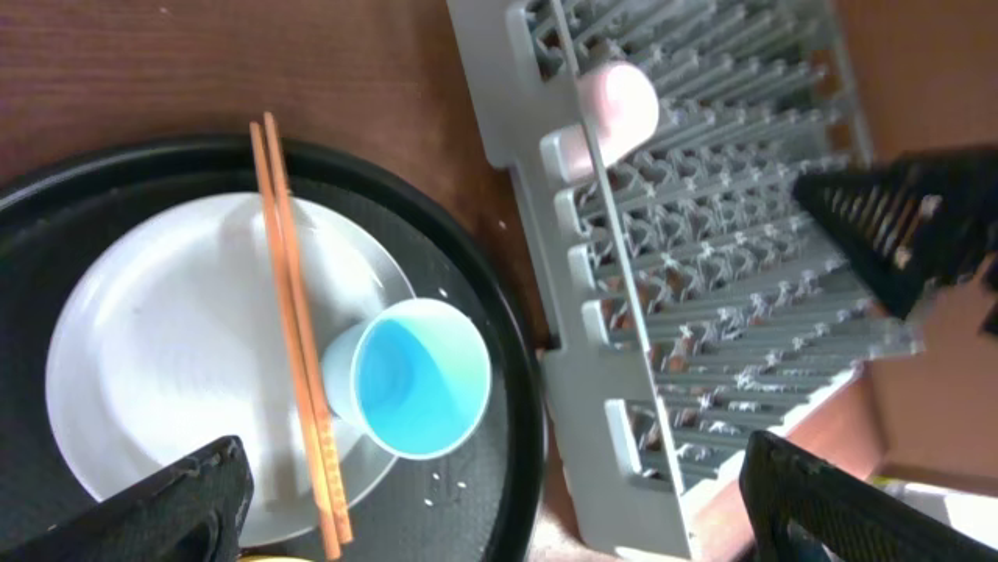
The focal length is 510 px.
| end effector approach offset of the blue cup seen at (407, 366) | 19 centimetres |
| distance, fingertips to the large round black tray seen at (74, 205) | 27 centimetres |
